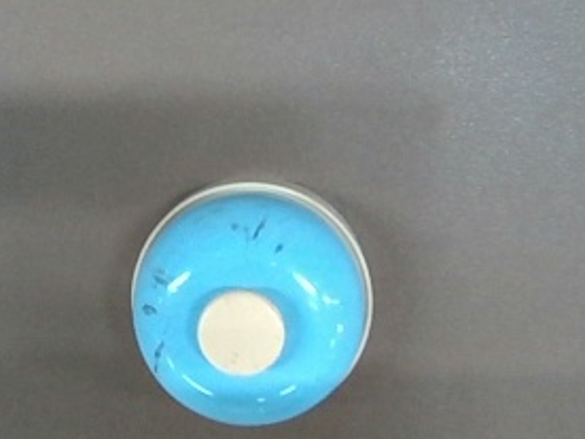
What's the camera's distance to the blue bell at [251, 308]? ~187 millimeters.
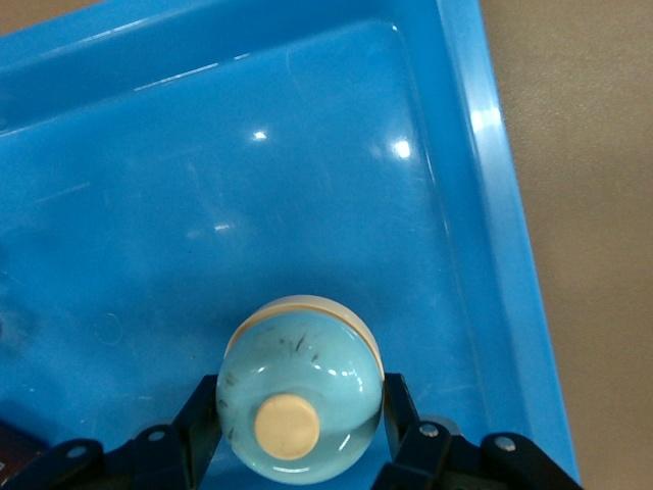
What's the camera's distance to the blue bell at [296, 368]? ~120 millimeters.
